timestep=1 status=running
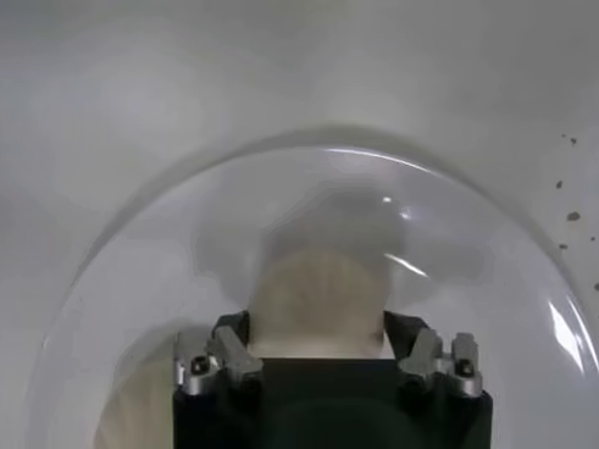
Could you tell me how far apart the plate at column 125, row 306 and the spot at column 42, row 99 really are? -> 144 millimeters
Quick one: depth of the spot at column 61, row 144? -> I'd say 250 millimeters.
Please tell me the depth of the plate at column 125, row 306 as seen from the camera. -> Close to 228 millimeters.
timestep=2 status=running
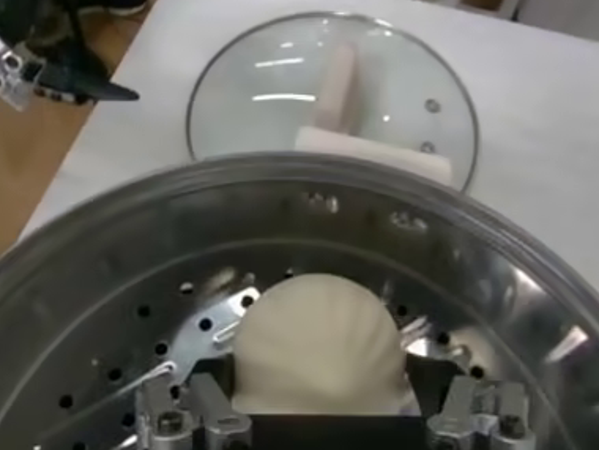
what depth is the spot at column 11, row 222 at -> Roughly 1294 millimeters.
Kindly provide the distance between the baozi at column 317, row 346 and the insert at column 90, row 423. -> Best guess: 115 millimeters.
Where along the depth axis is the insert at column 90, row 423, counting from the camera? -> Its depth is about 239 millimeters.
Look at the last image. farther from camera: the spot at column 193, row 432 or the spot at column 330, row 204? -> The spot at column 330, row 204 is further away.
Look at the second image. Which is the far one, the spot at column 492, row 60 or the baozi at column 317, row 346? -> That would be the spot at column 492, row 60.
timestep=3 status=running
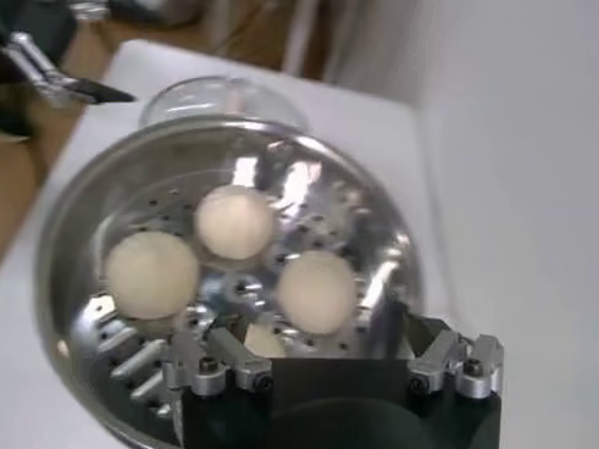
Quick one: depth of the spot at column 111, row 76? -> Roughly 699 millimeters.
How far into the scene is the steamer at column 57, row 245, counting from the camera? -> It's roughly 302 millimeters from the lens.
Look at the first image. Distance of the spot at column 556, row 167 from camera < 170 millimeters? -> no
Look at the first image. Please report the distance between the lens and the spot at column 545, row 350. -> Maybe 239 millimeters.
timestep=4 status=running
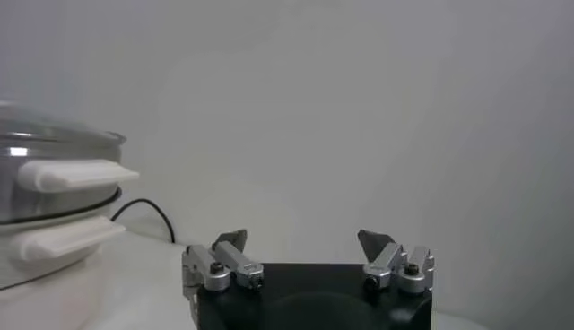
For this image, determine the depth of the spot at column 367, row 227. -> Roughly 514 millimeters.
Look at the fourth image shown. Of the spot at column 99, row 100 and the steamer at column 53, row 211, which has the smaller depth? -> The steamer at column 53, row 211, it seems.
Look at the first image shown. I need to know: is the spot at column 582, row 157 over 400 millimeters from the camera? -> no
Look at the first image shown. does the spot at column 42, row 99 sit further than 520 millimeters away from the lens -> no
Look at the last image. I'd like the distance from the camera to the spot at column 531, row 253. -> Roughly 452 millimeters.
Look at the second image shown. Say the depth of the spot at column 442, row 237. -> 236 millimeters, roughly.
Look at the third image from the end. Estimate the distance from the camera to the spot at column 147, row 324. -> The camera is 263 millimeters from the spot at column 147, row 324.
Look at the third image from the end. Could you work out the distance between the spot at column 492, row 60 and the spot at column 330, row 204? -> Somewhere around 407 millimeters.
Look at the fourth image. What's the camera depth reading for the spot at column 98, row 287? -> The camera is 341 millimeters from the spot at column 98, row 287.
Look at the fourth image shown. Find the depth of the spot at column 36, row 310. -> 262 millimeters, roughly.
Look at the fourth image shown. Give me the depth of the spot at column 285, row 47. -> Somewhere near 544 millimeters.
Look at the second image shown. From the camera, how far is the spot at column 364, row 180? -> It's roughly 226 millimeters from the lens.
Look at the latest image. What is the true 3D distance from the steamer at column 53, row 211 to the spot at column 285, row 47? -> It's about 437 millimeters.
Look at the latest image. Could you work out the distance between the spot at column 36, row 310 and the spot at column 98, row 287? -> Around 81 millimeters.
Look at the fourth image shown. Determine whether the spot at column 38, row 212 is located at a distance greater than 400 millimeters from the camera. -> no
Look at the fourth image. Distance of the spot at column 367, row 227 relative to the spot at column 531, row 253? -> roughly 249 millimeters
